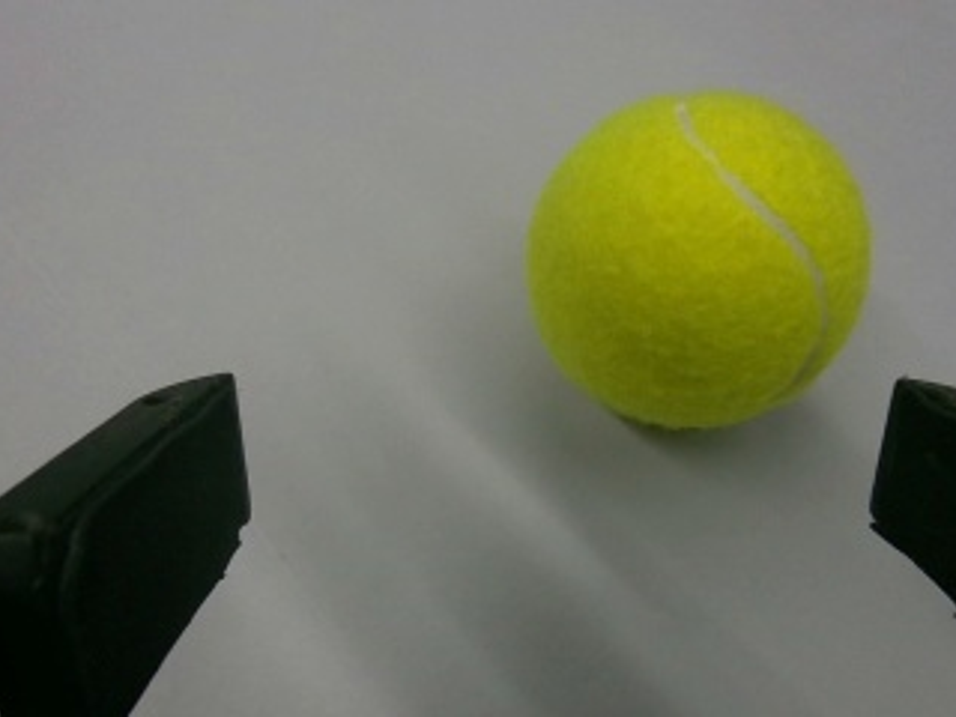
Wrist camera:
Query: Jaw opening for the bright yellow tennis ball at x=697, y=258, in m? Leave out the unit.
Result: 0.060
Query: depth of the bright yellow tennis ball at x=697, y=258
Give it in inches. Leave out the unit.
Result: 4.0
